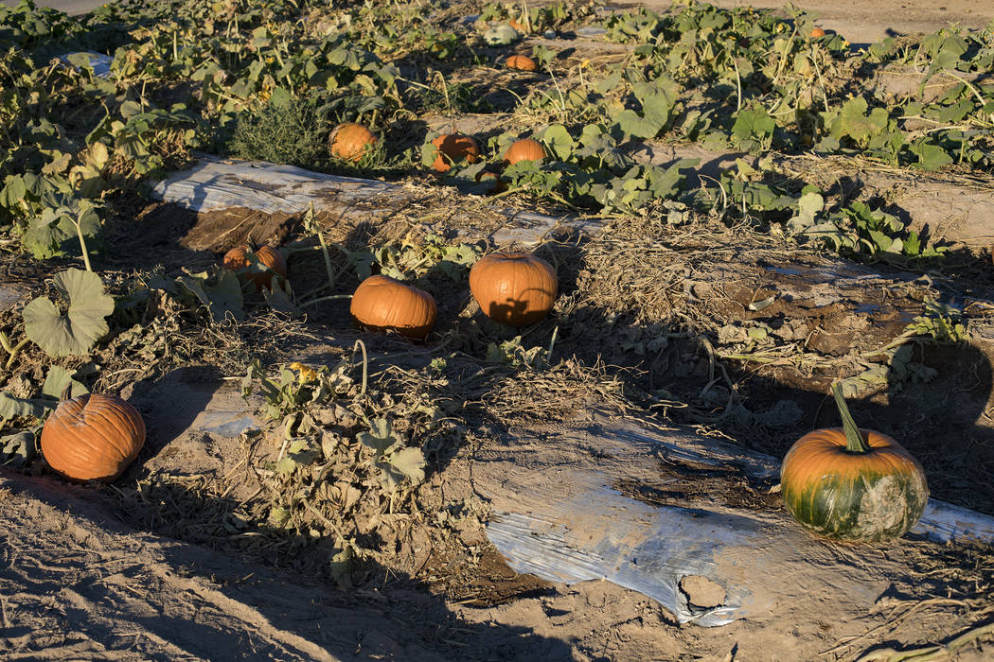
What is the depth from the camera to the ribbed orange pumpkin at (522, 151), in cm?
665.6
